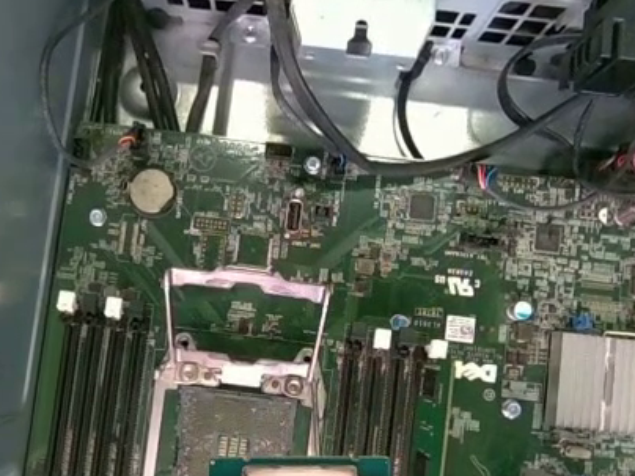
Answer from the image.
* **finned heat sink pixel:** <604, 379>
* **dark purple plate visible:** No
* **the spot at <580, 396> → the spot at <223, 245> length (centimetres):** 16.8
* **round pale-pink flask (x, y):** Not visible
